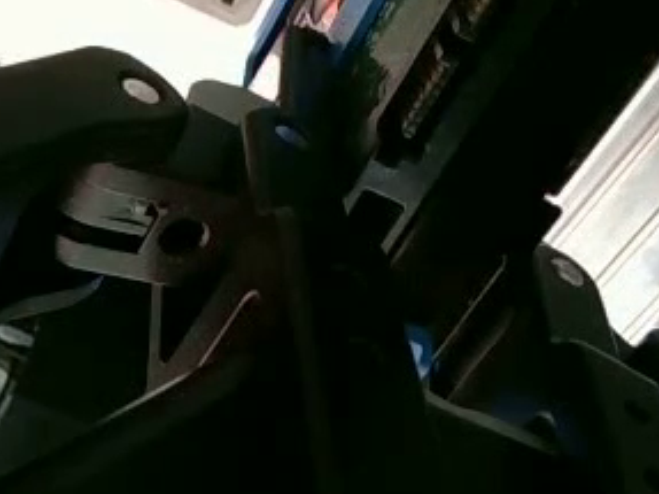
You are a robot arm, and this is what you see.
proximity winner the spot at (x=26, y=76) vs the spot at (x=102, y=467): The spot at (x=102, y=467).
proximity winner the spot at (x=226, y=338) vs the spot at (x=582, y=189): The spot at (x=226, y=338).
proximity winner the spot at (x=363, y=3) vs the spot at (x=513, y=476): The spot at (x=513, y=476).
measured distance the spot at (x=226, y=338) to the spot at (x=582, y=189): 17.0 in.
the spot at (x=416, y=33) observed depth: 4.8 in.
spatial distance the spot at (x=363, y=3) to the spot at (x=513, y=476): 3.3 in.
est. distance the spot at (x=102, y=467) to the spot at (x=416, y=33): 3.0 in.
